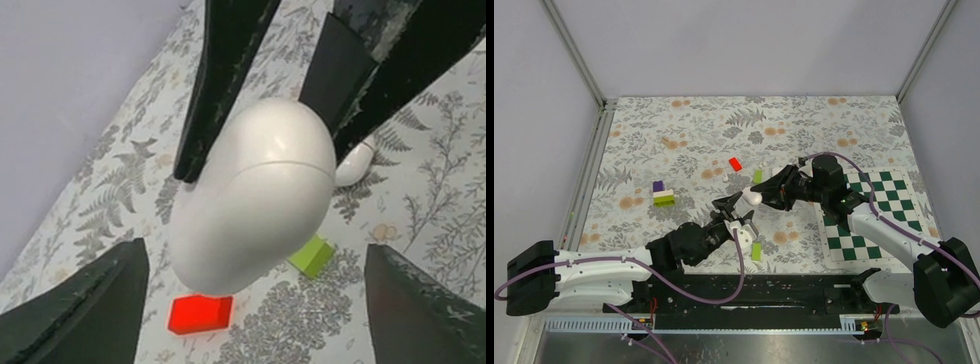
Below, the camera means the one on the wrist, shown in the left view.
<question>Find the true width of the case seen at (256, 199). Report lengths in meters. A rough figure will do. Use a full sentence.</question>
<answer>A gripper closing on the case seen at (256, 199) needs an opening of about 0.03 meters.</answer>
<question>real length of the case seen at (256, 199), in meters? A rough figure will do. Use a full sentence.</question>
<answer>A ruler laid along the case seen at (256, 199) would read about 0.06 meters.</answer>
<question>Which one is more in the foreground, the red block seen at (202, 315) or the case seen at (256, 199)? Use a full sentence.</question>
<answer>Of the red block seen at (202, 315) and the case seen at (256, 199), the shallower in depth is the case.</answer>
